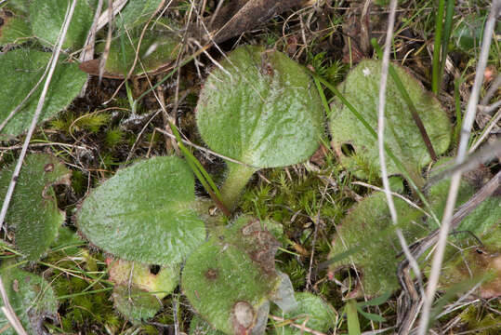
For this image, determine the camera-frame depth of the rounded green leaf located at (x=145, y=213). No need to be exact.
130mm.
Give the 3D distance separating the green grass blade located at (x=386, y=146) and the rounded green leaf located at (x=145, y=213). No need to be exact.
49mm.
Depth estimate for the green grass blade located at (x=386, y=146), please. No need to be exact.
129mm.
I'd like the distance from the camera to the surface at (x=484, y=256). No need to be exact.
128mm.
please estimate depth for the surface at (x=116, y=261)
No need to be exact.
133mm.
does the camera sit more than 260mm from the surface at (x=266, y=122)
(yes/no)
No.
